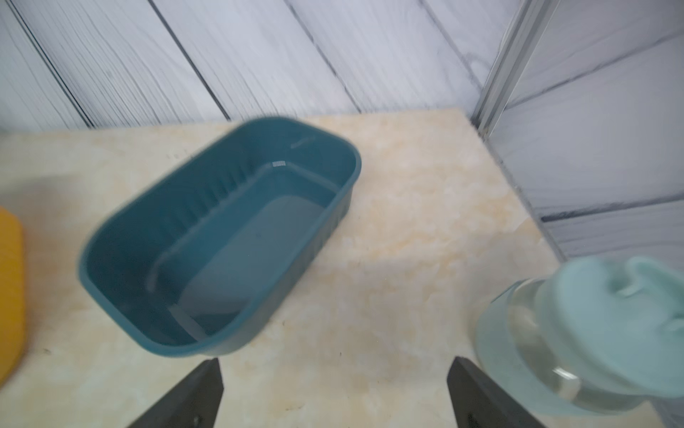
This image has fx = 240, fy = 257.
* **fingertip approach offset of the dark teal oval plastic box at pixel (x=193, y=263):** 5.3 inches
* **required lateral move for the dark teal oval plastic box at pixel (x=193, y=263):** left
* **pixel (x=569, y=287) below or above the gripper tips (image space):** above
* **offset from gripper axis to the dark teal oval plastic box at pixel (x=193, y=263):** 5.7 inches to the left / 2.0 inches down
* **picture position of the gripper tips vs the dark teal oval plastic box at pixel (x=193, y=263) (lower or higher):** lower
